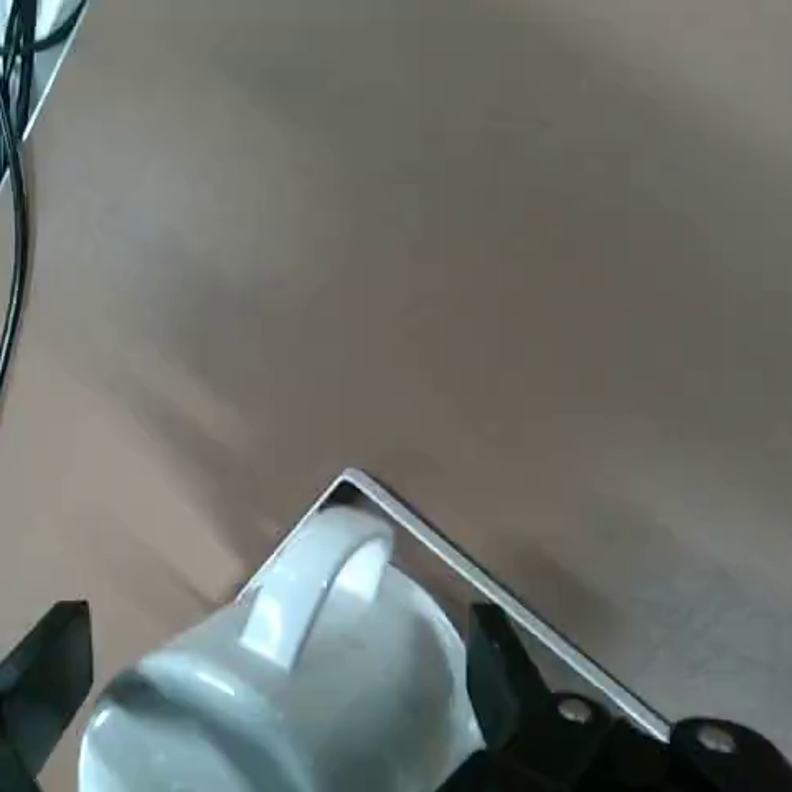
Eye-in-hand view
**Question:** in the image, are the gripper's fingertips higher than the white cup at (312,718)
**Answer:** yes

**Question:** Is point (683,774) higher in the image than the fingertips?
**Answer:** no

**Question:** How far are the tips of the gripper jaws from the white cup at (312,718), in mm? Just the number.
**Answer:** 26

